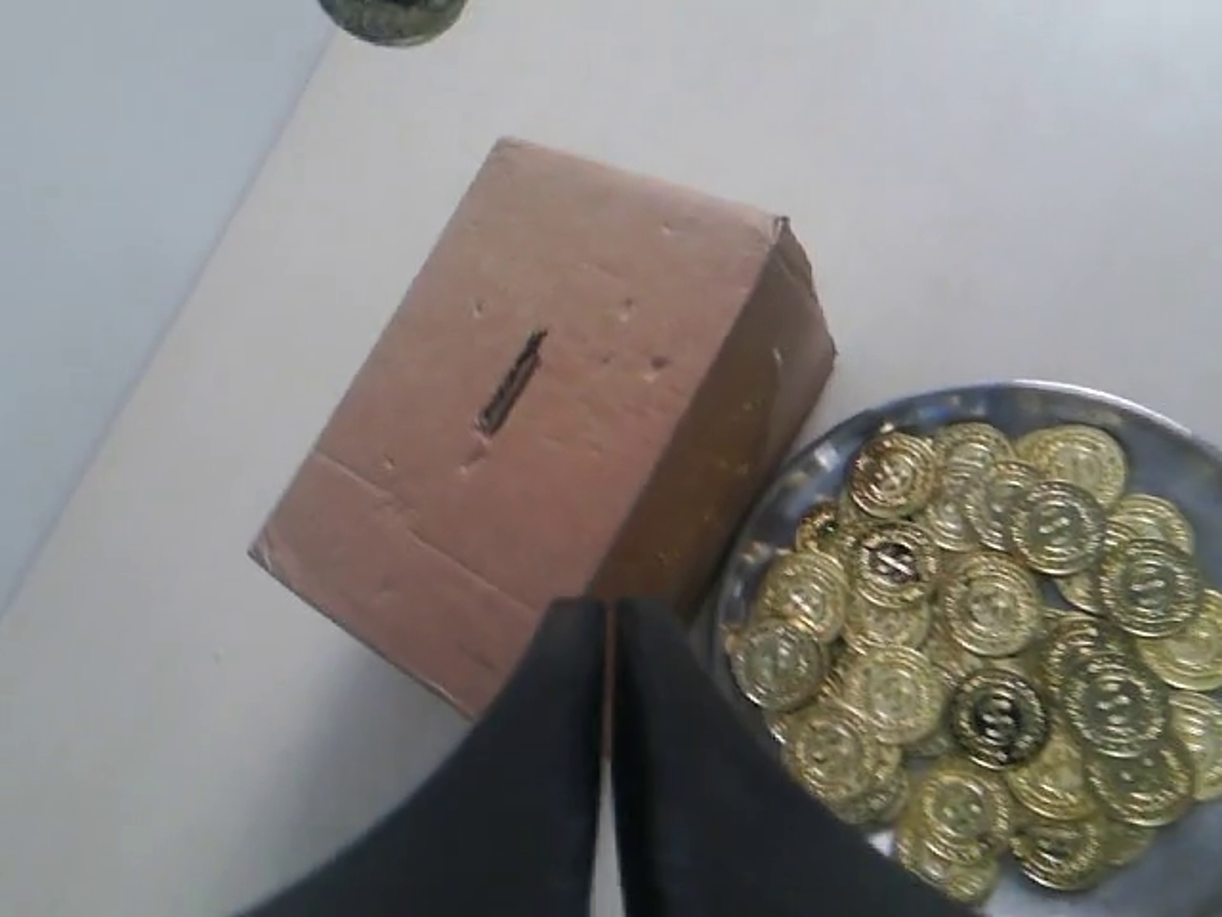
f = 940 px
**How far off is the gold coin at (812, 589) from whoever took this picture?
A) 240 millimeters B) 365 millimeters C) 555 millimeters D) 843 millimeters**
B

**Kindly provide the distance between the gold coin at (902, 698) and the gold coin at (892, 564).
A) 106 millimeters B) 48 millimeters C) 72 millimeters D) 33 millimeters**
B

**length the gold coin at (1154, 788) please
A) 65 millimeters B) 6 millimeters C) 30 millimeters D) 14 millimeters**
C

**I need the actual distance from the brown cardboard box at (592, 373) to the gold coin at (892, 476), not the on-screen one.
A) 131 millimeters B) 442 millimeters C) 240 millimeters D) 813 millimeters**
A

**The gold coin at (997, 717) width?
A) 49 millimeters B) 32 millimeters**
B

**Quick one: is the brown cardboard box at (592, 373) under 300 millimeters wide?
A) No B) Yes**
B

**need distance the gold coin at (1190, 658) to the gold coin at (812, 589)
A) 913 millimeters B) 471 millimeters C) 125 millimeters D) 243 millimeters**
C

